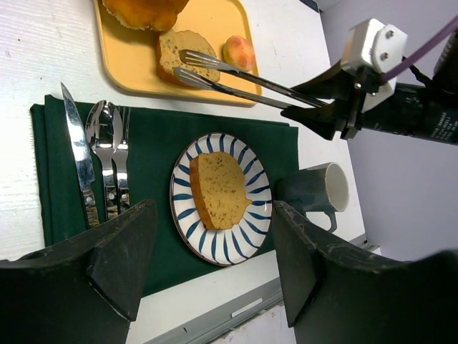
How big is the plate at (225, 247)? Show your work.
Real size ≈ 20.0 cm
Opposite edges: (221, 133), (221, 264)
Apparent size = 264 - 133 = 131 px
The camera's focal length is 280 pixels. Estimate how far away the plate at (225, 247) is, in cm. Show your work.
Depth = focal length · real size / apparent size = 280 · 20.0 / 131 = 42.7 cm
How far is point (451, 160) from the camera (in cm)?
68.1
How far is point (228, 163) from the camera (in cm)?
42.4
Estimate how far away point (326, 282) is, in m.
0.071
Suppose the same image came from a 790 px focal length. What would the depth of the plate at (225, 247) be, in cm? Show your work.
Depth = focal length · real size / apparent size = 790 · 20.0 / 131 = 120.6 cm
